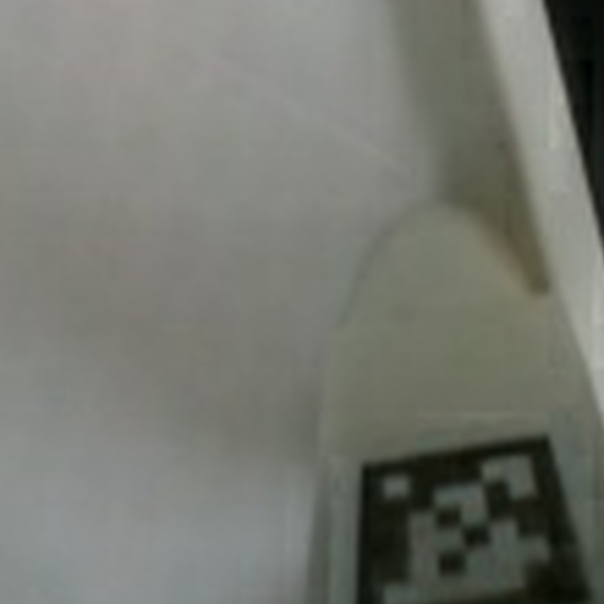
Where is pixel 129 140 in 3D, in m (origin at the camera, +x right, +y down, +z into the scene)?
(-0.023, -0.012, 0.122)

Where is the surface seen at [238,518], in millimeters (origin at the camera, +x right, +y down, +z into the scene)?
(-9, 18, 131)

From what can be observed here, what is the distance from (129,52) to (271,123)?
1.9 cm

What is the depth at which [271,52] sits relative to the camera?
0.390 feet

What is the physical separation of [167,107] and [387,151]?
3.0 centimetres

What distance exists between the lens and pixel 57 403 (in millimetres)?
131

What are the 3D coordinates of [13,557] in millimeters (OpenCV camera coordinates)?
(-42, 21, 136)

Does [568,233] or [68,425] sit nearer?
[568,233]

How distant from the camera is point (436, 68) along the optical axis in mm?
123

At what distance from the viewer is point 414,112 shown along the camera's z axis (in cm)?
12.1

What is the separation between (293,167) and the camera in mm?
120

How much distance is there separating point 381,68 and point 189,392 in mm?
38

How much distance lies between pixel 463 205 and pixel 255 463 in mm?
37

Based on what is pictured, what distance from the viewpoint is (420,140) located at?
119mm

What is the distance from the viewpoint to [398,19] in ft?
0.409

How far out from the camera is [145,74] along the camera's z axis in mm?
120

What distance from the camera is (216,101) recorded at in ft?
0.392

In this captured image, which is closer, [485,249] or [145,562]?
[485,249]
